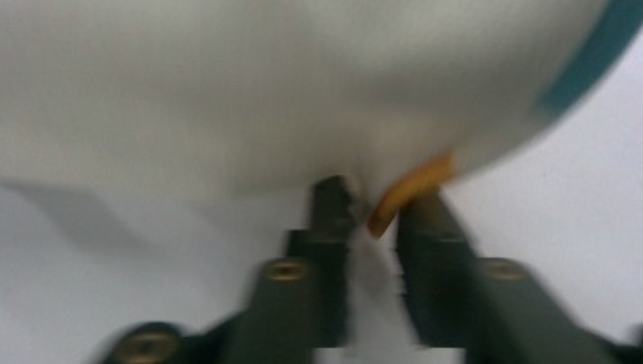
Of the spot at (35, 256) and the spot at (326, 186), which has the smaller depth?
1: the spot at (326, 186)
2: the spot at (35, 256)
1
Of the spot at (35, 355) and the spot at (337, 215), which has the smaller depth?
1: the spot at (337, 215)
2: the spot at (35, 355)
1
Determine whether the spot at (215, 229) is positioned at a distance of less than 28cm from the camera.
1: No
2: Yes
2
